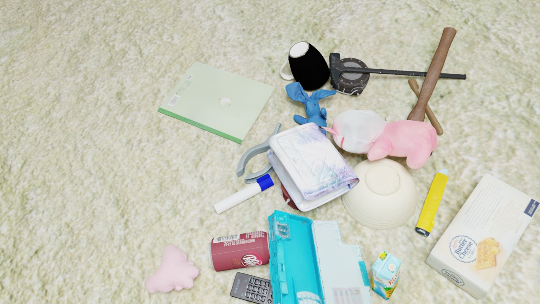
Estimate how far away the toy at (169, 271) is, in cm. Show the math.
Opposite edges: (176, 246), (150, 293)
Physical size across the line of sight: about 10.1 cm
Size in the image = sqrt((176 - 150)^2 + (293 - 246)^2) = 54 px
Focal length: about 390 px
Depth = focal length * physical size / size in the image = 390 * 10.1 / 54 = 72.9 cm
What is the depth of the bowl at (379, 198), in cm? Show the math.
Opposite edges: (341, 196), (416, 196)
Physical size across the line of sight: about 14.8 cm
Size in the image = 416 - 341 = 75 px
Depth = focal length * physical size / size in the image = 390 * 14.8 / 75 = 77.0 cm
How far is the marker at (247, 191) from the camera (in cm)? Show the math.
Opposite edges: (214, 209), (271, 178)
Physical size across the line of sight: about 13.7 cm
Size in the image = sqrt((271 - 214)^2 + (209 - 178)^2) = 65 px
Depth = focal length * physical size / size in the image = 390 * 13.7 / 65 = 82.2 cm
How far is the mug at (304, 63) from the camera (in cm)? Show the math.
Opposite edges: (288, 55), (329, 78)
Physical size across the line of sight: about 11.3 cm
Size in the image = sqrt((329 - 288)^2 + (78 - 55)^2) = 47 px
Depth = focal length * physical size / size in the image = 390 * 11.3 / 47 = 93.8 cm
